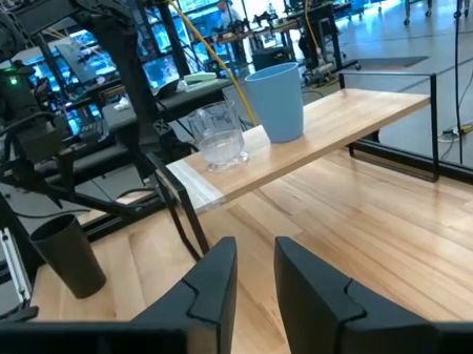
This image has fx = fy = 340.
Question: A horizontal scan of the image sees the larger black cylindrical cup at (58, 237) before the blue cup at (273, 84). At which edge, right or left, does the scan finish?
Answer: right

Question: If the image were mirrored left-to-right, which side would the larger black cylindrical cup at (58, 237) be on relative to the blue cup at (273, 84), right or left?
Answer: right

